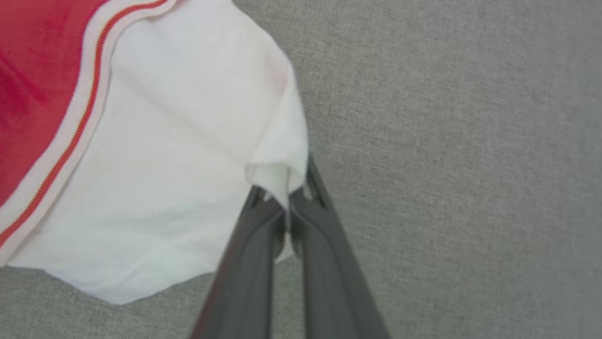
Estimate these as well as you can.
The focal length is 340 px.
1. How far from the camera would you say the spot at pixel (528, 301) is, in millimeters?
Approx. 181 mm.
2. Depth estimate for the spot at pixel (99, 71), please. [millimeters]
Approx. 147 mm.
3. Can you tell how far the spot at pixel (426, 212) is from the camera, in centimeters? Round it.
Approx. 18 cm.
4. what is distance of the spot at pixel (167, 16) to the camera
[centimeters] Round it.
Approx. 15 cm.
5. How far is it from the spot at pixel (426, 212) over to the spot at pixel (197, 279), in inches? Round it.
Approx. 5 in.
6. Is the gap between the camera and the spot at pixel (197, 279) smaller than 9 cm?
No.
